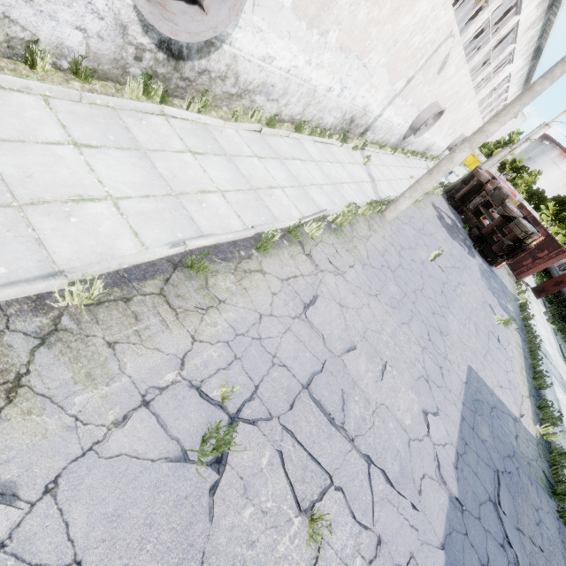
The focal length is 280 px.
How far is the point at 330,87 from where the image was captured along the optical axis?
9.48 m

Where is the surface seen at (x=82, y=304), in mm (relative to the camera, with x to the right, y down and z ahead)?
(-1963, 212, 2773)

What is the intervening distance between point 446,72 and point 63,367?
63.6ft

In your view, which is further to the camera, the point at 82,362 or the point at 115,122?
the point at 115,122

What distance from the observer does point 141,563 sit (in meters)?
2.19

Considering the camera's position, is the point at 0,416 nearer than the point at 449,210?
Yes

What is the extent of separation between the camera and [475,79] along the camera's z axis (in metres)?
18.7

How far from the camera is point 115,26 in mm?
4590

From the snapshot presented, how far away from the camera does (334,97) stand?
398 inches

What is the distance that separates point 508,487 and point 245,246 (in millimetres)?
7065

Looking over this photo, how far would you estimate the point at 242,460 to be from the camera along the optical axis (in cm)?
297

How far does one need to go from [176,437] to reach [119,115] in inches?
206

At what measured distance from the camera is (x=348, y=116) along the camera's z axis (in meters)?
11.8

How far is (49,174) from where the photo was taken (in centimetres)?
352

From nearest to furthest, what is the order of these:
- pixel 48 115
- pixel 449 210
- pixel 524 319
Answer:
1. pixel 48 115
2. pixel 524 319
3. pixel 449 210

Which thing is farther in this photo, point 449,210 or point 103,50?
point 449,210

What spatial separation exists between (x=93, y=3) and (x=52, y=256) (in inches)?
160

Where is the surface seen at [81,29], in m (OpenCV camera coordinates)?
(-3.11, -3.91, 4.37)

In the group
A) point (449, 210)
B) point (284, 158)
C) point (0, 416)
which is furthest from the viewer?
point (449, 210)

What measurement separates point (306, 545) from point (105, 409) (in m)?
2.47

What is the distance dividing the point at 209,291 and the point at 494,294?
15.2m

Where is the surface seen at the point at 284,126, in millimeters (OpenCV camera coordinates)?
(44, -5200, 9375)

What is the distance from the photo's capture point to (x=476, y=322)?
10070 millimetres
